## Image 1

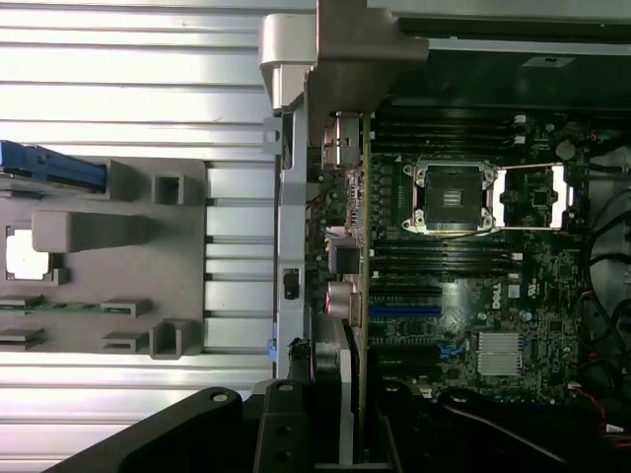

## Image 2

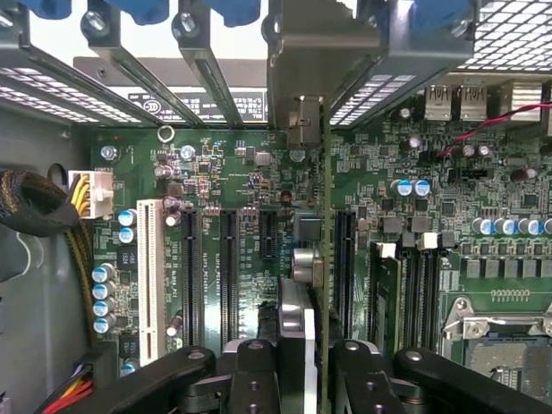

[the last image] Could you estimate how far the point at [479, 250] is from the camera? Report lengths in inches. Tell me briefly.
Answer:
Looks like 7.6 inches.
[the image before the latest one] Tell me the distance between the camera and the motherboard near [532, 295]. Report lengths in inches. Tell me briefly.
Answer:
15.7 inches.
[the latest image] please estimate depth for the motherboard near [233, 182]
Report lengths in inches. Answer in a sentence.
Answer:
That's 7.4 inches.
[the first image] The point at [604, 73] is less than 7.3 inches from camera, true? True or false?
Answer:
false
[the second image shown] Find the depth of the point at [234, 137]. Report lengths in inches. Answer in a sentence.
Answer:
It's about 7.4 inches away.
